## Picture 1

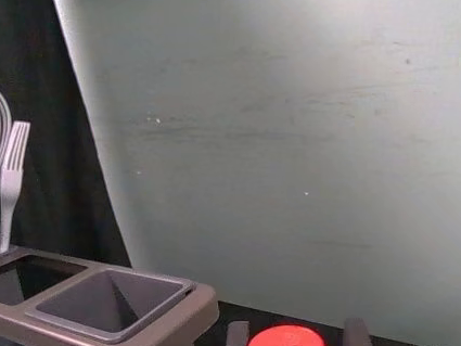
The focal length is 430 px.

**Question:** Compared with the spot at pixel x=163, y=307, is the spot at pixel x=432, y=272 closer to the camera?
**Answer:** Nope.

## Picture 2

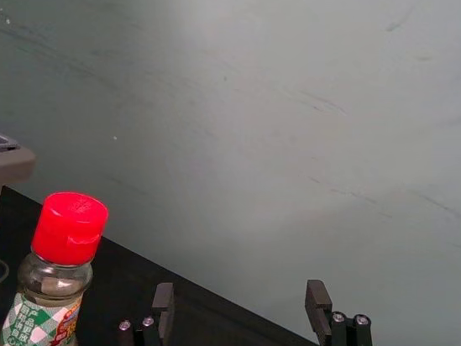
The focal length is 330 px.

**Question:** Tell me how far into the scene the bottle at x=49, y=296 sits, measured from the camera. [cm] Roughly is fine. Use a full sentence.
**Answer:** The distance between the lens and the bottle at x=49, y=296 is 15 centimetres.

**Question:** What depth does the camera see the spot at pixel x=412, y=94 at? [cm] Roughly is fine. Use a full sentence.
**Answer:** From the viewpoint of this photo, the spot at pixel x=412, y=94 is 62 centimetres away.

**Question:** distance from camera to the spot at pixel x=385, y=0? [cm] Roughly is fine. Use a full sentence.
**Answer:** The depth at the spot at pixel x=385, y=0 is 59 centimetres.

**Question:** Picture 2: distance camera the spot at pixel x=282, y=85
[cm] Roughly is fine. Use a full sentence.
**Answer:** The spot at pixel x=282, y=85 appears at a camera distance of 64 centimetres.

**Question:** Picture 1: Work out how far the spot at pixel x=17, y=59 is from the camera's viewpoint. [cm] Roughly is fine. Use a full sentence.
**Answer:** The spot at pixel x=17, y=59 appears at a camera distance of 88 centimetres.

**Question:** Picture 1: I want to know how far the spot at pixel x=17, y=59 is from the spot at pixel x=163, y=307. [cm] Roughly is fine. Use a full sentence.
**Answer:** Measured point to point, the spot at pixel x=17, y=59 and the spot at pixel x=163, y=307 are 85 centimetres apart.

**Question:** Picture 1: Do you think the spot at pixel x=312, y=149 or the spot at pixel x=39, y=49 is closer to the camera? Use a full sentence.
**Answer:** Of the spot at pixel x=312, y=149 and the spot at pixel x=39, y=49, nearest the camera position is the spot at pixel x=312, y=149.

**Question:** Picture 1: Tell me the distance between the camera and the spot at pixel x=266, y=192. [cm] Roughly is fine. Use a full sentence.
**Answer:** The camera's distance to the spot at pixel x=266, y=192 comes out to 79 centimetres.

